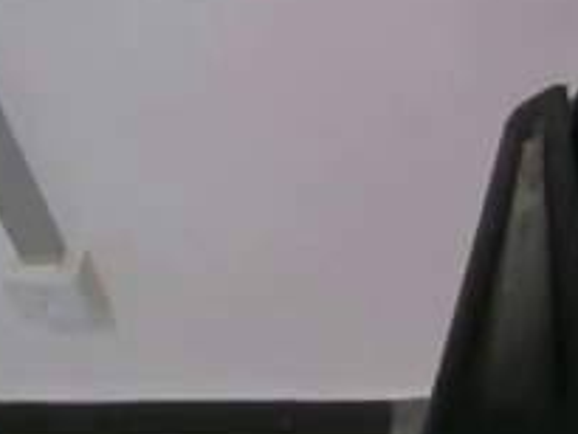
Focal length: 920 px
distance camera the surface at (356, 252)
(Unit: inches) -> I'd estimate 26.7 inches.
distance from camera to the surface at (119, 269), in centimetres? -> The depth is 72.3 centimetres.
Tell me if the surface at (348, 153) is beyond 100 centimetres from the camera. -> no
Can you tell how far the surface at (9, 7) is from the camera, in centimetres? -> About 57.1 centimetres from the camera.
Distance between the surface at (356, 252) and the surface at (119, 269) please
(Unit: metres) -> It comes to 0.177 metres.
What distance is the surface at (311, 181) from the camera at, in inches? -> The surface at (311, 181) sits about 24.9 inches away.
